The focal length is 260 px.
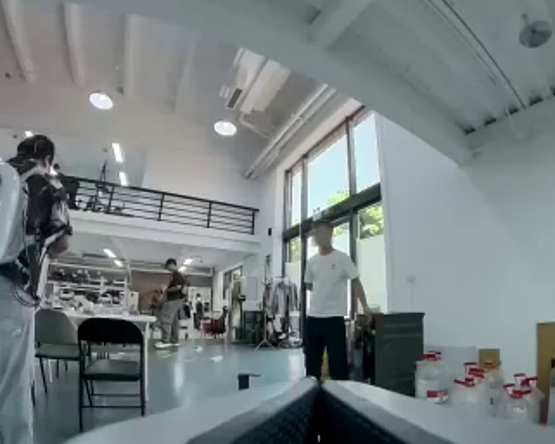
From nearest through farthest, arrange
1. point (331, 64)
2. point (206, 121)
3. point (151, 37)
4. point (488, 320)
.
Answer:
point (331, 64)
point (488, 320)
point (151, 37)
point (206, 121)

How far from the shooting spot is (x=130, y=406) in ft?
5.388

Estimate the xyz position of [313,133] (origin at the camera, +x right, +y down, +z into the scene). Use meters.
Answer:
(0.732, -1.872, 5.410)

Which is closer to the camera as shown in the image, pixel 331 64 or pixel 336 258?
pixel 331 64

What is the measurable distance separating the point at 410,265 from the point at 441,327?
79.0 cm

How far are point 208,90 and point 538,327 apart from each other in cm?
647.3

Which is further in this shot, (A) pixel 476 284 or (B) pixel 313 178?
(B) pixel 313 178

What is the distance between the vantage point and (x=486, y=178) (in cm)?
202.5

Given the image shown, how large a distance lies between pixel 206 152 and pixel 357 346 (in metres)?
5.843

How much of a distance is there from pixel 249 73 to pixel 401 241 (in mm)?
4029

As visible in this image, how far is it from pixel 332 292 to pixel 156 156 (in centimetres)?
553.8

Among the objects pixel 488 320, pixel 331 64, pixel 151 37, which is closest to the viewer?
pixel 331 64

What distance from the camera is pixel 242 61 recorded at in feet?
14.552

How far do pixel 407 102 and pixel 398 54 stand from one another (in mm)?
356

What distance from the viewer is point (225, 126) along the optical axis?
18.823 feet

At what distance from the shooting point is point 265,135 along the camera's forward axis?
618.8cm

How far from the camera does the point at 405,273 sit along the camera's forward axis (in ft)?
8.954

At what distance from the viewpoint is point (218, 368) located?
3.167 m

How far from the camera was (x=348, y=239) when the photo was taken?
14.052 feet

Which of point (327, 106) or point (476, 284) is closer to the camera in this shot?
point (476, 284)

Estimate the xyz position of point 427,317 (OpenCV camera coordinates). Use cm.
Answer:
(157.5, 98.3, 233.3)

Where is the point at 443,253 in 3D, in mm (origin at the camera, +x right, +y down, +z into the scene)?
(1700, 287, 2337)

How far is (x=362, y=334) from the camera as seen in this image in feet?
6.882
